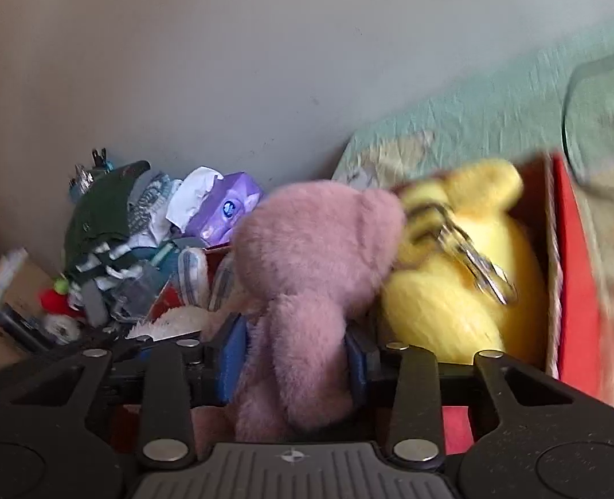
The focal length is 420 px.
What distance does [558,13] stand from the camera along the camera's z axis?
0.422 m

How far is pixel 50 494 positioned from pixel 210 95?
0.752m

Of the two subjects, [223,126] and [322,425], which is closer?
[322,425]

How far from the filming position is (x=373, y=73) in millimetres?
590

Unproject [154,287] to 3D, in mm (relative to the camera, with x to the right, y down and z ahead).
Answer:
(-238, 62, 642)

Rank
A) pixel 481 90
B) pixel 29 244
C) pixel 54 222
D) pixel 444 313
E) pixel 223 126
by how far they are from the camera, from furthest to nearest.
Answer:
pixel 29 244, pixel 54 222, pixel 223 126, pixel 481 90, pixel 444 313

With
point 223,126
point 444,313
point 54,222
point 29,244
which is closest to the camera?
point 444,313

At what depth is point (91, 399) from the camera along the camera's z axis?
0.223 feet

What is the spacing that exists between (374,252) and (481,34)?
503mm

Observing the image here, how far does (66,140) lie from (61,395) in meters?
1.079

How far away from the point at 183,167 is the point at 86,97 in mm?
279

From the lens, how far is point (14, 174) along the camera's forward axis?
1161 millimetres

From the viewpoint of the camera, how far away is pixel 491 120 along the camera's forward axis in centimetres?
44.8

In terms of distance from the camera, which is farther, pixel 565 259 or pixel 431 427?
pixel 565 259

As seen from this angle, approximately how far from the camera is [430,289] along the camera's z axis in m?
0.120

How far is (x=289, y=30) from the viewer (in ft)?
1.893

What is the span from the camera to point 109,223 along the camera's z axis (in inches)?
27.08

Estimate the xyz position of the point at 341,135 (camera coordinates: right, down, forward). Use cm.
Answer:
(5.9, -18.9, 69.4)

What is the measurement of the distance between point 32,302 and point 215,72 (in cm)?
84.9

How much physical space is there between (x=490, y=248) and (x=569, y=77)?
400 mm

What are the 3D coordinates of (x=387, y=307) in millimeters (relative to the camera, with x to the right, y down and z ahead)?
(24, 18, 126)

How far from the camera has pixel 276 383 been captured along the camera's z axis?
0.417 feet

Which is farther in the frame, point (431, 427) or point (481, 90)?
point (481, 90)
